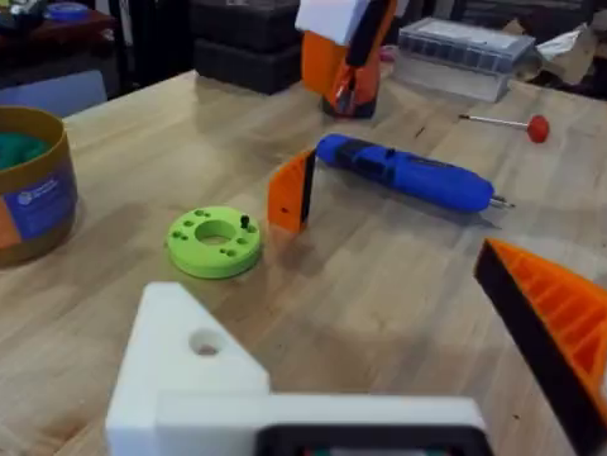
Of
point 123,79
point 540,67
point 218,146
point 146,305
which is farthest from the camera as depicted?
point 123,79

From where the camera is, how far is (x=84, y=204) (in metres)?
0.474

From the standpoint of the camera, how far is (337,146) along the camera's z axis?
56.0 cm

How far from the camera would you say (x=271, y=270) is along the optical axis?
42.1cm

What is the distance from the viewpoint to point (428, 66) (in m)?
0.819

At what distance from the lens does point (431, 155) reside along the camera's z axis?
24.73 inches

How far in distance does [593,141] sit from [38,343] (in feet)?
2.471

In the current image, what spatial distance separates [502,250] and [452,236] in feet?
1.027

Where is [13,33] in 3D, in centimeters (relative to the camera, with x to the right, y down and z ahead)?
(-81.2, -54.4, 123.2)

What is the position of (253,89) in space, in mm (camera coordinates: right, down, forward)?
(-83, -229, 760)

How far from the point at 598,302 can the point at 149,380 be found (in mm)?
152

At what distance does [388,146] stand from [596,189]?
253 millimetres

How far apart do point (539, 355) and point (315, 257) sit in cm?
28.5

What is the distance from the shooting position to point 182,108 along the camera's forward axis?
0.690 metres

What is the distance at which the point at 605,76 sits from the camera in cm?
123.8

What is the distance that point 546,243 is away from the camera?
49.3 centimetres

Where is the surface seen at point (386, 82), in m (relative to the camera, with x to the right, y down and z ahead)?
(0.146, -0.258, 0.840)

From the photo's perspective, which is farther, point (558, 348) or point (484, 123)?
point (484, 123)

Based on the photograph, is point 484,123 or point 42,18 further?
point 42,18

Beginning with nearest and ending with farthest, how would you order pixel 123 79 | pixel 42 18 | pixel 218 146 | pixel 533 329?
pixel 533 329
pixel 218 146
pixel 42 18
pixel 123 79

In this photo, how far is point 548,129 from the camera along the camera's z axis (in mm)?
686

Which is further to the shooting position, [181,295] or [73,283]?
[73,283]

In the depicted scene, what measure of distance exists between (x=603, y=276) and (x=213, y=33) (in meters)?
0.631
